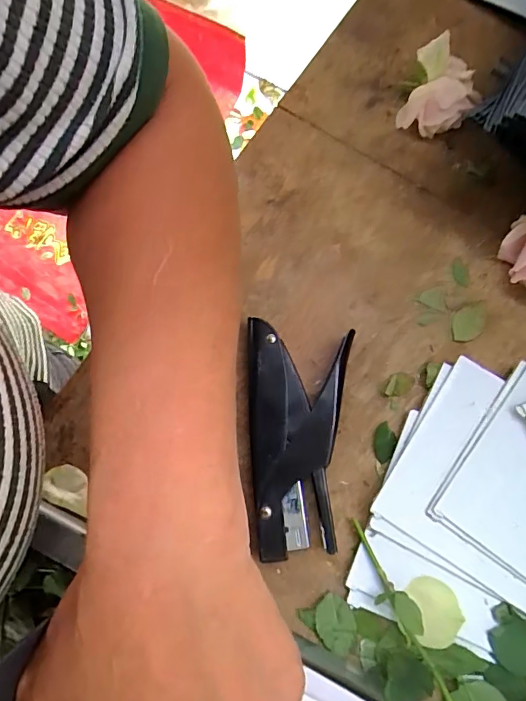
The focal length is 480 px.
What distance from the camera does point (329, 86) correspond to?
375 millimetres

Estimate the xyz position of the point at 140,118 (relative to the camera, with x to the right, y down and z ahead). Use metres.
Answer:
(-0.048, -0.090, 0.186)

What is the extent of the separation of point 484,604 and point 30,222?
1324 millimetres

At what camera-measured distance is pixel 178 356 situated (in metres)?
0.179

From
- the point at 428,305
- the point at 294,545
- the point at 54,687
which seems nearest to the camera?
the point at 54,687

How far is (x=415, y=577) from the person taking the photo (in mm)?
301

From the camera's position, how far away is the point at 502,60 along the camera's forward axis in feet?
1.272

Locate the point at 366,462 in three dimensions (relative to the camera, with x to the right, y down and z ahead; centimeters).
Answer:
(6.9, 7.5, 32.2)

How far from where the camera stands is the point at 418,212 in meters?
0.358

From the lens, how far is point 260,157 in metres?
0.371

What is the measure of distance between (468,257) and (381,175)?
0.090m

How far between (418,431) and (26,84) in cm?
27.9

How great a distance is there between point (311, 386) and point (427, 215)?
157mm

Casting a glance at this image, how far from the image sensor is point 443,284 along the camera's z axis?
34.3 cm

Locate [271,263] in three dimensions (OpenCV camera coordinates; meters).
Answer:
(0.007, -0.064, 0.354)

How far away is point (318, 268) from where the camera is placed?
353mm

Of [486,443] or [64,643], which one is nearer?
[64,643]

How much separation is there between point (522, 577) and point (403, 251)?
0.741 feet

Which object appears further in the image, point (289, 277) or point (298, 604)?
point (289, 277)

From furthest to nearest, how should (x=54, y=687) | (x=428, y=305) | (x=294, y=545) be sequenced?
1. (x=428, y=305)
2. (x=294, y=545)
3. (x=54, y=687)

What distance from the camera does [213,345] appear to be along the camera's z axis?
0.617 ft

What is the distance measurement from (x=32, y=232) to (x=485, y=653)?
1.304m
